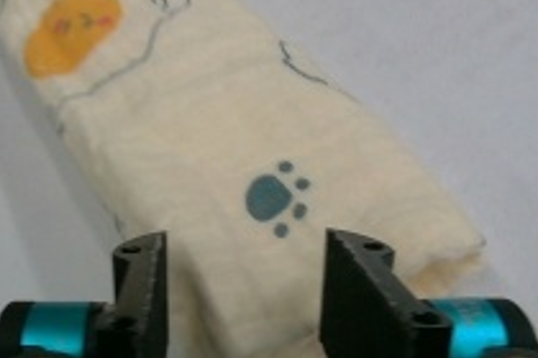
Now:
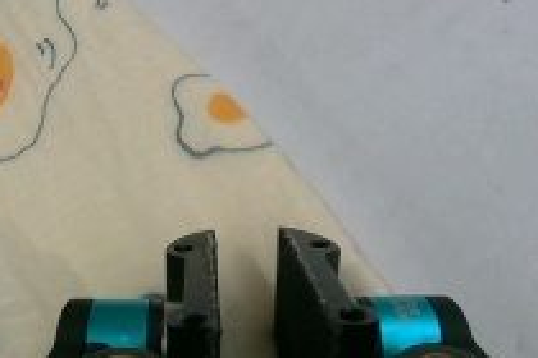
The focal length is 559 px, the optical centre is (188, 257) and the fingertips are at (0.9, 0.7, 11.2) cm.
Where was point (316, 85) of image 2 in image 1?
[396, 86]
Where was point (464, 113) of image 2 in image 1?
[527, 114]
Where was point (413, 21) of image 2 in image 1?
[482, 39]
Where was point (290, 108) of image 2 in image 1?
[373, 103]
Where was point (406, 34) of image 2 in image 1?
[475, 49]
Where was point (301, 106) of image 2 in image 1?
[383, 101]
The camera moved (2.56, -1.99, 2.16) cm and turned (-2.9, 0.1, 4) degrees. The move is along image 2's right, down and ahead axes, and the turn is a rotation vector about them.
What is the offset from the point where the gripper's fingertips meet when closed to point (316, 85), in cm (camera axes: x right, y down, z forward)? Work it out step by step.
Same point in image 1: (396, 86)
Lens distortion: small
With the camera's turn undone = (396, 86) rotated by (2.9, -0.1, -4) degrees = (385, 40)
Shift in x = 385 − 316 = 69 px
Pixels from centre = 385 − 188 = 197 px
Depth = (focal length × move right − pixels from centre × move ahead) / shift = (559 × 2.56 − 197 × 2.16) / 69 = (1431.04 − 425.52) / 69 = 1005.52 / 69 = 14.6 cm
Right of the camera = (x − centre x) × depth / focal length = (316 − 188) × 14.6 / 559 = 3.3 cm
Down from the camera = (y − centre y) × depth / focal length = (85 − 257) × 14.6 / 559 = -4.5 cm
From the fingertips = (right, down, depth) − fingertips = (3.3, -4.5, 14.6) − (0.9, 0.7, 11.2) = (2.4, -5.2, 3.4) cm
Would closing now pinch that exact spot? no
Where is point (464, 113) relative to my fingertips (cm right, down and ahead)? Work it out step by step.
Same point in image 1: (527, 114)
Lens distortion: small
With the camera's turn undone = (527, 114) rotated by (2.9, -0.1, -4) degrees = (519, 60)
Shift in x = 519 − 464 = 55 px
Pixels from centre = 519 − 188 = 331 px
Depth = (focal length × move right − pixels from centre × move ahead) / shift = (559 × 2.56 − 331 × 2.16) / 55 = (1431.04 − 714.96) / 55 = 716.08 / 55 = 13.0 cm
Right of the camera = (x − centre x) × depth / focal length = (464 − 188) × 13.0 / 559 = 6.4 cm
Down from the camera = (y − centre y) × depth / focal length = (113 − 257) × 13.0 / 559 = -3.3 cm
From the fingertips = (right, down, depth) − fingertips = (6.4, -3.3, 13.0) − (0.9, 0.7, 11.2) = (5.5, -4.0, 1.8) cm
Would closing now pinch that exact spot? no
